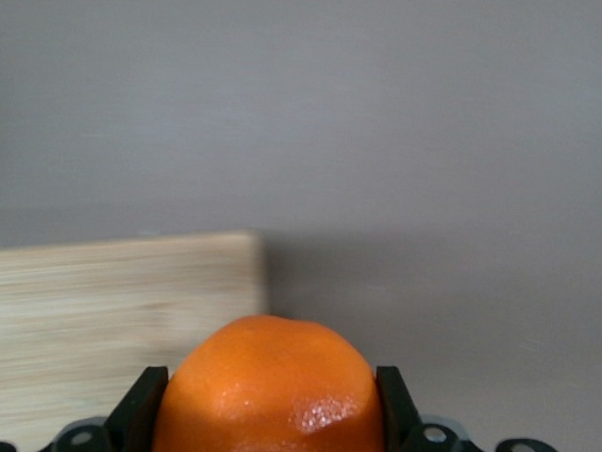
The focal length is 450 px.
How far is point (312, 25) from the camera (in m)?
0.258
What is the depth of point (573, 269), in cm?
28.3
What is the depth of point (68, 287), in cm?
23.8
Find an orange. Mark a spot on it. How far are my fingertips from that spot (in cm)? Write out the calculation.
Where the fingertips would meet: at (271, 384), depth ≈ 16.4 cm
Orange: at (271, 405), depth ≈ 11.8 cm
Forward = object depth - fingertip depth = 11.8 - 16.4 = -4.6 cm
Right of the fingertips ≈ 0.3 cm
Down from the fingertips ≈ -1.2 cm
Straight-line distance = √(forward² + right² + down²) = √((-4.6)² + 0.3² + (-1.2)²) = 4.8 cm
